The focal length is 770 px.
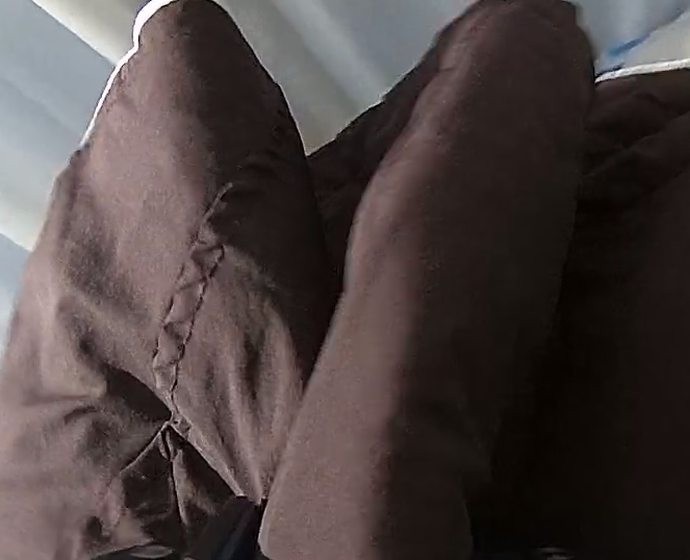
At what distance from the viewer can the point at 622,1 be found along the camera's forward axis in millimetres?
419

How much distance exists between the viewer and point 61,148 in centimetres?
51.9

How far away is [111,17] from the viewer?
1.332 ft

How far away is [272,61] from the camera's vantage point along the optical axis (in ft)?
1.548
